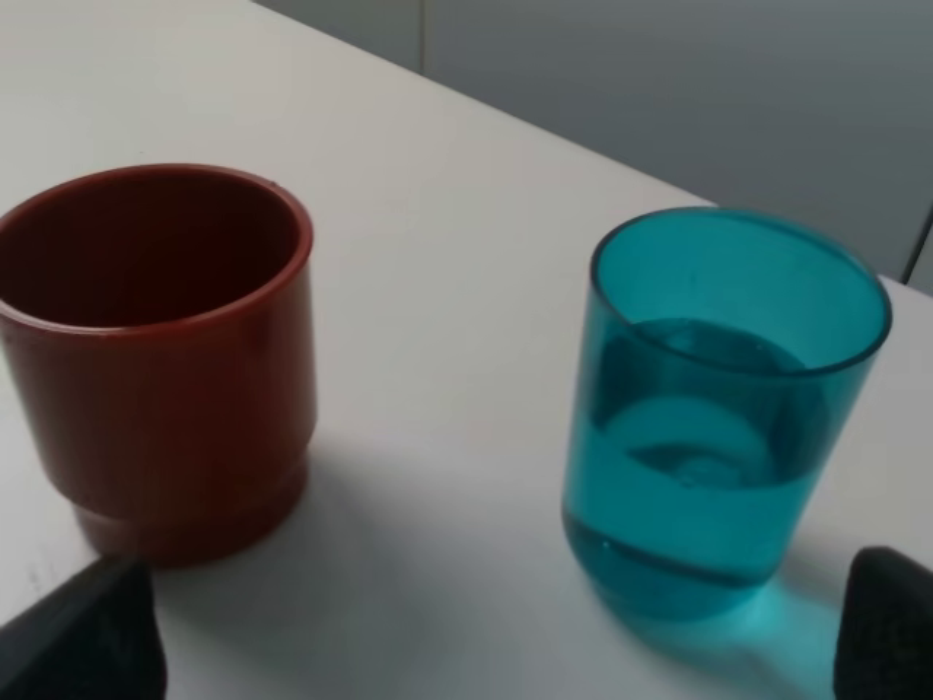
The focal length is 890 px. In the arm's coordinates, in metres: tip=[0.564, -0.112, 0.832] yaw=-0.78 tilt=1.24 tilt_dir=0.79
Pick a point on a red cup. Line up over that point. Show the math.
Red cup: pixel (158, 358)
Where the gripper would land: below the image
Offset right in the image ≈ -0.069 m
Offset up in the image ≈ 0.080 m
Image right, in the arm's axes = (cos(yaw), sin(yaw)) = (cos(-0.78), sin(-0.78)) = (0.711, -0.703)
Image up, in the arm's axes = (-sin(yaw), cos(yaw)) = (0.703, 0.711)
Move = offset right × image right + offset up × image up = -0.069 × (0.711, -0.703) + 0.080 × (0.703, 0.711) = (0.007, 0.105) m
New position = tip + move = (0.564, -0.112) + (0.007, 0.105) = (0.571, -0.007) m
Length of the move = √(0.007² + 0.105²) = 0.105 m
Lined up already (within 0.02 m)? 0.105 ≥ 0.02, so no
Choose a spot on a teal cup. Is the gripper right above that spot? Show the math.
Teal cup: pixel (725, 410)
Where the gripper would land: below the image
Offset right in the image ≈ 0.058 m
Offset up in the image ≈ 0.072 m
Image right, in the arm's axes = (cos(yaw), sin(yaw)) = (cos(-0.78), sin(-0.78)) = (0.711, -0.703)
Image up, in the arm's axes = (-sin(yaw), cos(yaw)) = (0.703, 0.711)
Move = offset right × image right + offset up × image up = 0.058 × (0.711, -0.703) + 0.072 × (0.703, 0.711) = (0.092, 0.010) m
New position = tip + move = (0.564, -0.112) + (0.092, 0.010) = (0.656, -0.102) m
Length of the move = √(0.092² + 0.010²) = 0.093 m
Lined up (within 0.02 m)? 0.093 ≥ 0.02, so no
